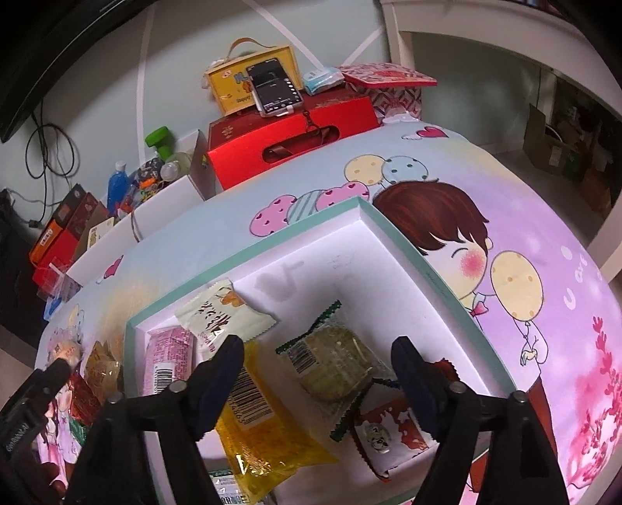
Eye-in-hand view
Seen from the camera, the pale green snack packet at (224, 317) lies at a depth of 18 cm.
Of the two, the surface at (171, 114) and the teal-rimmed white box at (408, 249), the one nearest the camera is the teal-rimmed white box at (408, 249).
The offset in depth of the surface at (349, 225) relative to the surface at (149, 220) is -12 cm.
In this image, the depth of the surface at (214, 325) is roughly 17 cm.
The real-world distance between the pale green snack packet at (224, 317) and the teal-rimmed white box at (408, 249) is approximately 16 cm.
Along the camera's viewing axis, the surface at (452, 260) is 19 cm out.
